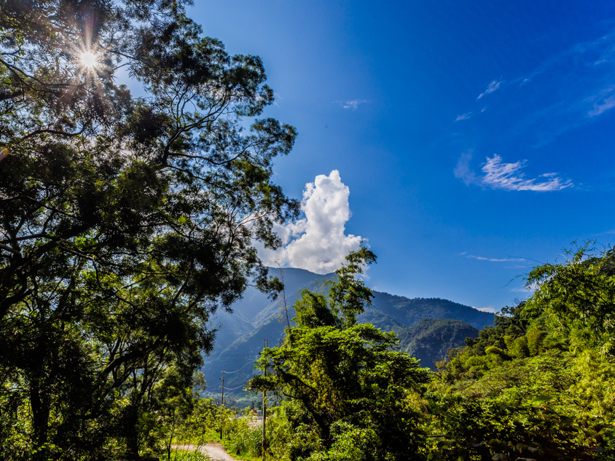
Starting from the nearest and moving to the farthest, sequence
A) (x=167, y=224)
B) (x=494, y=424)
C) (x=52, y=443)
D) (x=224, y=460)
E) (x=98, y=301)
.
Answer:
(x=494, y=424)
(x=52, y=443)
(x=98, y=301)
(x=167, y=224)
(x=224, y=460)

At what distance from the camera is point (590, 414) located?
256cm

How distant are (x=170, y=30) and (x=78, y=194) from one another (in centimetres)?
458

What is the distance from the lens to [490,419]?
87.7 inches

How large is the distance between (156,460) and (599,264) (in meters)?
10.8

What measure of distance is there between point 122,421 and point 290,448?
3.92 m

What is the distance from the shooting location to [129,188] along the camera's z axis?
4601mm

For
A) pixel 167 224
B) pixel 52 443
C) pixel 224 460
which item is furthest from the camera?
pixel 224 460

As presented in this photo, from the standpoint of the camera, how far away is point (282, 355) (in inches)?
235

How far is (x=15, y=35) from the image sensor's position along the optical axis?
4.13m

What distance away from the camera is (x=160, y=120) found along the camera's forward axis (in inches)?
253

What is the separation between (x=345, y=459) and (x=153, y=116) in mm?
7766

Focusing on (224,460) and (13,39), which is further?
(224,460)

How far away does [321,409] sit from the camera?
5.60 metres

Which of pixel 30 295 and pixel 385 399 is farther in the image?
pixel 30 295

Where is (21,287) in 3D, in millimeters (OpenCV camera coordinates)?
(-4885, 970, 4154)

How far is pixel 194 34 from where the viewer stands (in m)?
6.49

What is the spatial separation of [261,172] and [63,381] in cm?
647

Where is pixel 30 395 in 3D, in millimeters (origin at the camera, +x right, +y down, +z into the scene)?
(-4135, 2450, 3634)

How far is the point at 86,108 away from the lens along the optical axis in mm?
5143

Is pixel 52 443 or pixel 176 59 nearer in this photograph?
pixel 52 443

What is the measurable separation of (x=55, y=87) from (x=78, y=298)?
13.8 feet

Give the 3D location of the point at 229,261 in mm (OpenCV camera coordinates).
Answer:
(-2229, 868, 7256)
